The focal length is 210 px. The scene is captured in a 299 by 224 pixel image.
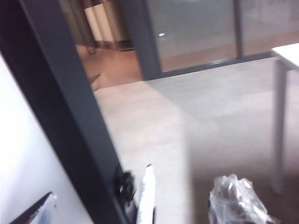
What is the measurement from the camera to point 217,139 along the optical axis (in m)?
1.61

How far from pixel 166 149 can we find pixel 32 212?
62.69 inches

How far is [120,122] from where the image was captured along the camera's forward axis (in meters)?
2.16

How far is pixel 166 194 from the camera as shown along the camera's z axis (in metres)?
1.31

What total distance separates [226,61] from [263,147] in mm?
1691

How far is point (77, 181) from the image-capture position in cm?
15.7

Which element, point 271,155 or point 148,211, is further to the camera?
point 271,155

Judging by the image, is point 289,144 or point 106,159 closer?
point 106,159

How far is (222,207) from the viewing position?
0.280 feet

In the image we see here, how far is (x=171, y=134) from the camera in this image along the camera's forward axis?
1.79m

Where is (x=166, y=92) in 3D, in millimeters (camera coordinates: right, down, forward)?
(173, -225, 2547)

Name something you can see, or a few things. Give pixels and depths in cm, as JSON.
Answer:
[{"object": "slim white marker pen", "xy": [146, 196], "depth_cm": 22.1}]

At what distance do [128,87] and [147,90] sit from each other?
1.232 feet

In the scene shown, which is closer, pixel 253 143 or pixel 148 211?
pixel 148 211

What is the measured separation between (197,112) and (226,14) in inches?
56.50

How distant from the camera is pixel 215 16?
8.665 ft

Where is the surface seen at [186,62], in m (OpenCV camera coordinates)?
(0.473, -0.674, 2.915)

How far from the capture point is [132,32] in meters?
2.76
